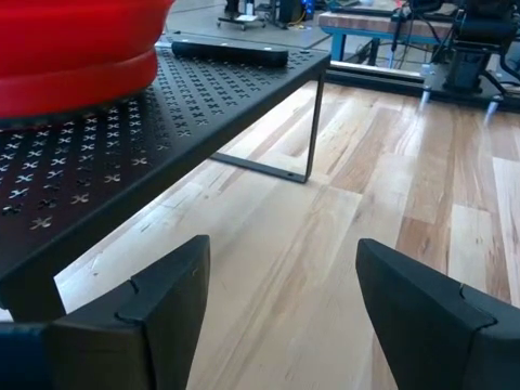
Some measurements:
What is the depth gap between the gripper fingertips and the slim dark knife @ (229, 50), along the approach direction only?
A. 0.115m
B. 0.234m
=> B
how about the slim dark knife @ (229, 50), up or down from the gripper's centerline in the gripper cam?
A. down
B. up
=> B
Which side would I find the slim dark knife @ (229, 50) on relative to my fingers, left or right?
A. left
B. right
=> A
